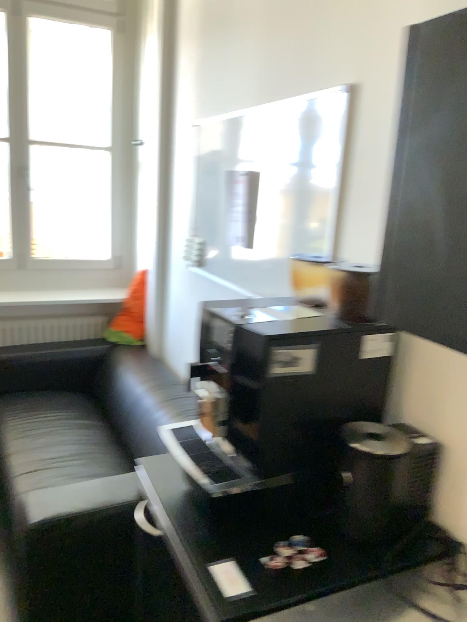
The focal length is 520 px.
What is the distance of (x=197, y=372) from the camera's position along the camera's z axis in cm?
116

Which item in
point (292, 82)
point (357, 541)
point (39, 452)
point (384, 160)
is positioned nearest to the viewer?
point (357, 541)

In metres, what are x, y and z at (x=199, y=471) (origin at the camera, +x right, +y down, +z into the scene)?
(-0.07, 0.37, 1.15)

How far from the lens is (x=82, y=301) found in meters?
3.26

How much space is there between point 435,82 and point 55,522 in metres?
1.50

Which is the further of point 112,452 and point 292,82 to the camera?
point 112,452

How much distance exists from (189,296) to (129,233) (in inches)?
49.4

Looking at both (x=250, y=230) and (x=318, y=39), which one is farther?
(x=250, y=230)

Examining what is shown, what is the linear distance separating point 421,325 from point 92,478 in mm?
1452

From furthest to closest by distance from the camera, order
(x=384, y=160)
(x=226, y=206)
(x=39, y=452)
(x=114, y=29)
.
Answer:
1. (x=114, y=29)
2. (x=39, y=452)
3. (x=226, y=206)
4. (x=384, y=160)

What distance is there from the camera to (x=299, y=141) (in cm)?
158

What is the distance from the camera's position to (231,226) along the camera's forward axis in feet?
6.66

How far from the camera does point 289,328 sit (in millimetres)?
1068

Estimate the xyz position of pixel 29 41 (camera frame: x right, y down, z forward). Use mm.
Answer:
(-1214, -1571, 3105)

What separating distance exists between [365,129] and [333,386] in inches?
27.0

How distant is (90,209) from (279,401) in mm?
2740

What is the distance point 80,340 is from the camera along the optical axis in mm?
3361

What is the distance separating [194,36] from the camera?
237 cm

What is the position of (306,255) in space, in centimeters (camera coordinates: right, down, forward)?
(22, -15, 158)

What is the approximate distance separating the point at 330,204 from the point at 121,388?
158 centimetres

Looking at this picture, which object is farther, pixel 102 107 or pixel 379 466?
pixel 102 107

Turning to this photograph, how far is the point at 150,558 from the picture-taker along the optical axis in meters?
1.47

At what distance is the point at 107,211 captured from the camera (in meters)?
3.54
